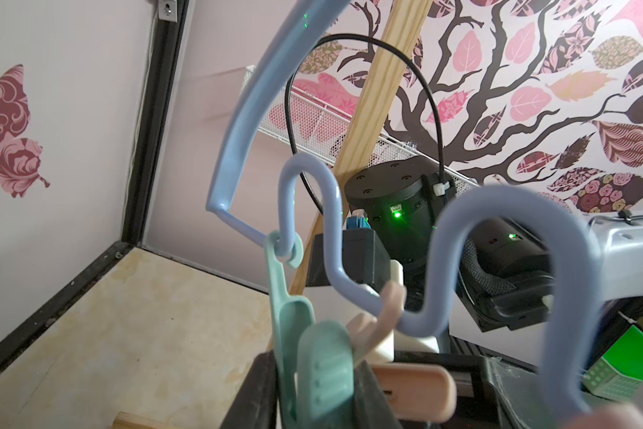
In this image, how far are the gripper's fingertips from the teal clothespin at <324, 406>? Distance is 28 mm.
